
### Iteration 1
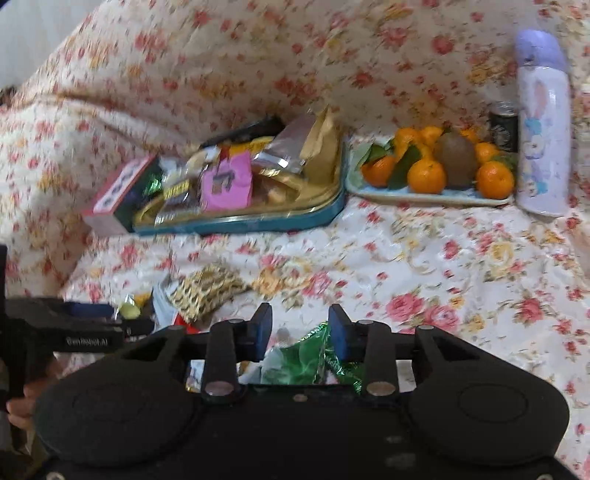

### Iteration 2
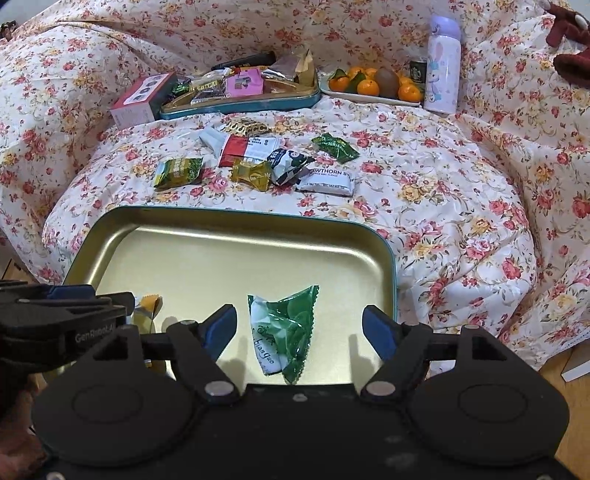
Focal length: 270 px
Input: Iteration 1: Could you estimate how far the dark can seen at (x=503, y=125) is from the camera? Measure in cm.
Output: Roughly 22.9 cm.
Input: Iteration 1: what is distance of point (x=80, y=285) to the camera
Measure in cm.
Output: Roughly 31.1 cm.
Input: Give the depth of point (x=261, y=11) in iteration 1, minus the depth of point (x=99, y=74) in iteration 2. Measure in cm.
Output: -12.7 cm.
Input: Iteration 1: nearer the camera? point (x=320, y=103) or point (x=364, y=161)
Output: Point (x=364, y=161).
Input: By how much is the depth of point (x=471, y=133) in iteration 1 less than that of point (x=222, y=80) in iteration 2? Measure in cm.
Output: 13.2 cm.
